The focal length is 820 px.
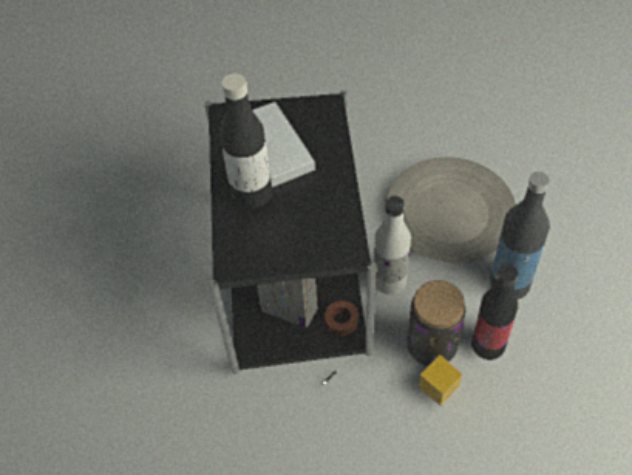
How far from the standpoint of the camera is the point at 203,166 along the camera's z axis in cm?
164.2

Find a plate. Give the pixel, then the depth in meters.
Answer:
(453, 208), 1.557 meters

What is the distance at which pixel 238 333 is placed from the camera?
55.64 inches

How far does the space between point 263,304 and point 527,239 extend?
1.491 ft

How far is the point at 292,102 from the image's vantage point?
1.358m

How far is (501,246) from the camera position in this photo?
1.349m

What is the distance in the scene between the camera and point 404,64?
179.0cm

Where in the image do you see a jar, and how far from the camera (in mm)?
[434, 322], 1261 mm

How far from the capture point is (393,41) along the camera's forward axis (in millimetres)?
1834

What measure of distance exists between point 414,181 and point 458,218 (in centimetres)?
11.6

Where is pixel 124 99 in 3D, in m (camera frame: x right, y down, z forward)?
(-0.392, -0.285, 1.751)

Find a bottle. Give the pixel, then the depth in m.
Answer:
(496,316), 1.261 m

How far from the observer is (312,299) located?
4.542 feet

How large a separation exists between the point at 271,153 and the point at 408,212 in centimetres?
38.1

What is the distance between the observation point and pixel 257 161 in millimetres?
1160

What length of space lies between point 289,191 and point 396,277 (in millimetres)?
276

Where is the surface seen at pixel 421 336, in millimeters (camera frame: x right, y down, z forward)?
(167, 157, 1303)

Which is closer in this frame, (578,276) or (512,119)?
(578,276)

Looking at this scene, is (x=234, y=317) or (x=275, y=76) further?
(x=275, y=76)
